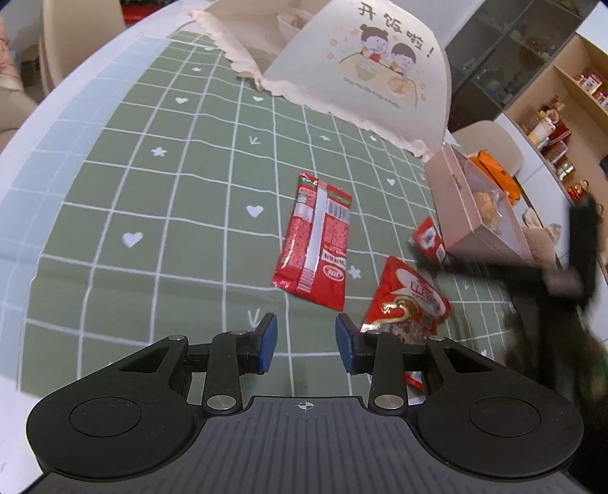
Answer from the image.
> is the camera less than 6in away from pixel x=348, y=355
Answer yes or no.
yes
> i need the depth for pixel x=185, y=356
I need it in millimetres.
about 83mm
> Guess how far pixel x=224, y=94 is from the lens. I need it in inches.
about 12.6in
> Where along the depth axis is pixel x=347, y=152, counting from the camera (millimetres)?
about 367mm
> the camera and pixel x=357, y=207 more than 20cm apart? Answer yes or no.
yes
